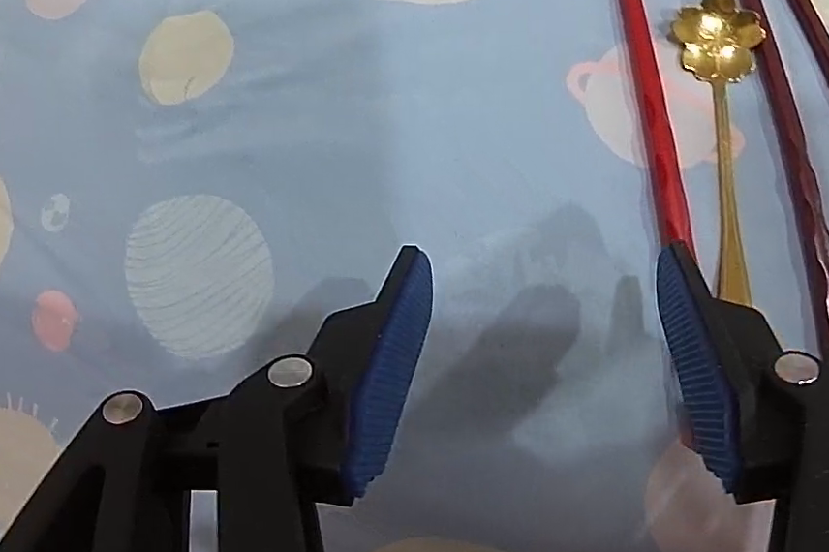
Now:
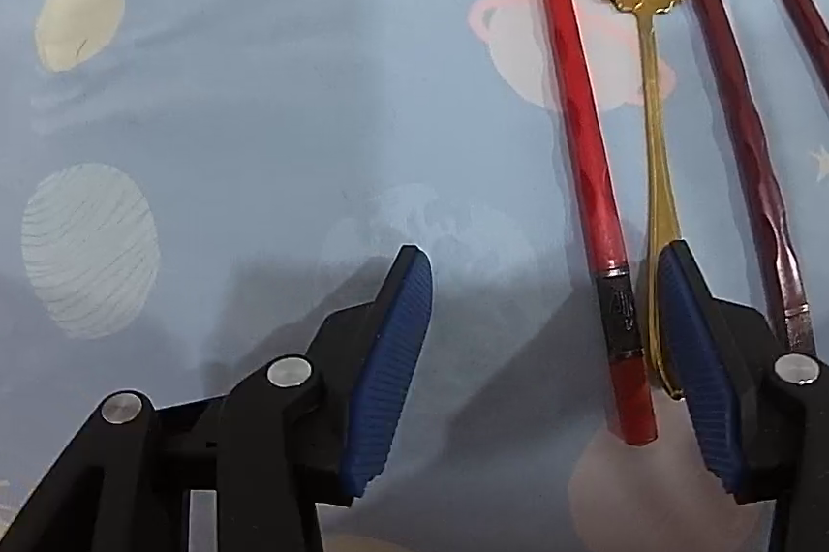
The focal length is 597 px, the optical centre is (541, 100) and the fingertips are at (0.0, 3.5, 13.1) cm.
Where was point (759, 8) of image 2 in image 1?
[808, 79]
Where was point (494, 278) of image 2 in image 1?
[587, 309]
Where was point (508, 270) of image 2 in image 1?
[600, 303]
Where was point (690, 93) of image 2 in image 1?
[757, 153]
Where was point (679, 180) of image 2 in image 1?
[746, 228]
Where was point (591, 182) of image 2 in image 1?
[674, 229]
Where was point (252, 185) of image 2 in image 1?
[368, 223]
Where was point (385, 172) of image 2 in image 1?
[493, 216]
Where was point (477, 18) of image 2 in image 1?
[574, 82]
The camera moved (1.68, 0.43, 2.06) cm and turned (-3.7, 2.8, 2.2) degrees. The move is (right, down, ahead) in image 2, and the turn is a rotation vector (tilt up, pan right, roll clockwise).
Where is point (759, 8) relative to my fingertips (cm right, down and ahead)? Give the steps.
Match in image 1: (808, 79)
Lens distortion: too large to triangulate
Depth ≈ 15.9 cm
Right of the camera ≈ 6.2 cm
Down from the camera ≈ -2.6 cm
From the fingertips = (right, down, depth) - fingertips = (6.2, -2.6, 15.9) - (0.0, 3.5, 13.1) = (6.2, -6.1, 2.8) cm
Between the fingers? no
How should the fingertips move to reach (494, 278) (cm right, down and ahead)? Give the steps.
Match in image 1: (587, 309)
Lens distortion: small
Corrected for the turn = (587, 309) rotated by (3.7, -2.8, -2.2) degrees = (564, 265)
Parallax in x = 564 - 494 = 70 px
Pixels from centre = 564 - 541 = 23 px
Depth = (focal length × move right - pixels from centre × move ahead) / parallax = (597 × 1.68 - 23 × 2.06) / 70 = (1002.96 - 47.38) / 70 = 955.58 / 70 = 13.7 cm
Right of the camera = (x - centre x) × depth / focal length = (494 - 541) × 13.7 / 597 = -1.1 cm
Down from the camera = (y - centre y) × depth / focal length = (278 - 100) × 13.7 / 597 = 4.1 cm
From the fingertips = (right, down, depth) - fingertips = (-1.1, 4.1, 13.7) - (0.0, 3.5, 13.1) = (-1.1, 0.6, 0.6) cm
Between the fingers? yes
